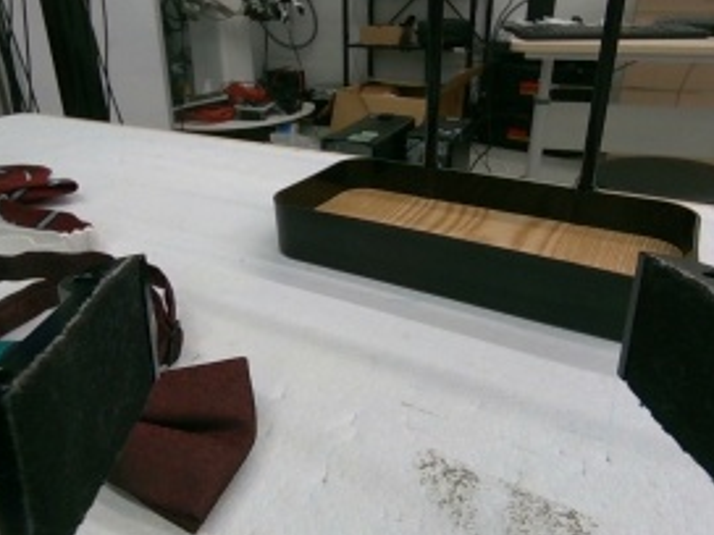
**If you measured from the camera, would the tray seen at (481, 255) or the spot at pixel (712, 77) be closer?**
The tray seen at (481, 255).

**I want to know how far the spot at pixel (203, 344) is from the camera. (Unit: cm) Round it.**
23cm.

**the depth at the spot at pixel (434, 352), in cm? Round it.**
23cm.

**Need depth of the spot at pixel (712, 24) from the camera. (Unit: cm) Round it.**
140cm.

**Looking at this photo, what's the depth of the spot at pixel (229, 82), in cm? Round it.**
301cm.

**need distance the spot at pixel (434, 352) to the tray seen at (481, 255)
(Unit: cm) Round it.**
5cm.

